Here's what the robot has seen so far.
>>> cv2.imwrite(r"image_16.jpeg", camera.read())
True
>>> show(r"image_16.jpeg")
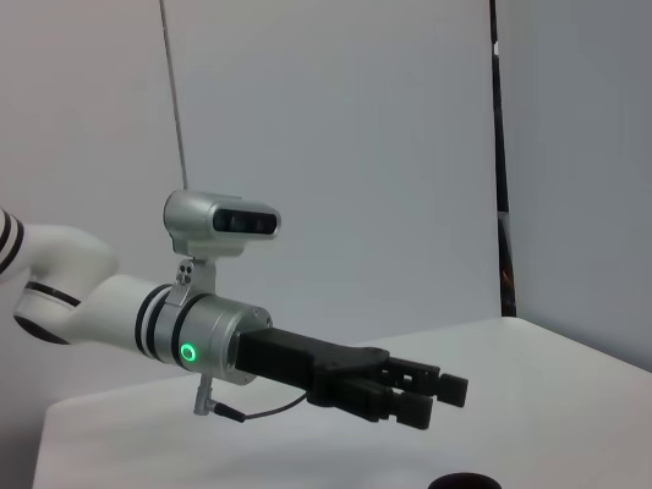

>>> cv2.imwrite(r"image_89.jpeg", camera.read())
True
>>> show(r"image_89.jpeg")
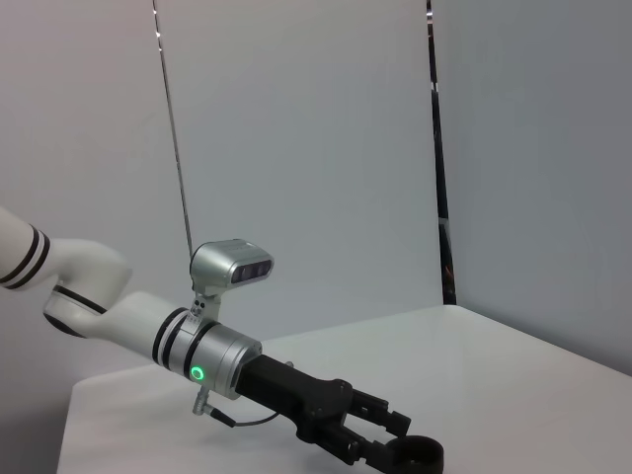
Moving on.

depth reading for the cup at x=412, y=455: 502 millimeters
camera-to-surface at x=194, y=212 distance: 840 millimeters
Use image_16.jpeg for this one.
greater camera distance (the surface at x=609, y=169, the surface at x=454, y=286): The surface at x=454, y=286
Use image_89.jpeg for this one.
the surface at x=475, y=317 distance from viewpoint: 930 millimeters
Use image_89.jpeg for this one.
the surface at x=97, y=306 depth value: 567 millimeters
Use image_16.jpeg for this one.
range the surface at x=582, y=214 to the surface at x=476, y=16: 281 millimeters
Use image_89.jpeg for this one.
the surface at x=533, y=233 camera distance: 804 millimeters
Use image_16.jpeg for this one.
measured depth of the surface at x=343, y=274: 926 millimeters
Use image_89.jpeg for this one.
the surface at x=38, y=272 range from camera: 543 millimeters
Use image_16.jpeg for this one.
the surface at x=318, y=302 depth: 923 millimeters
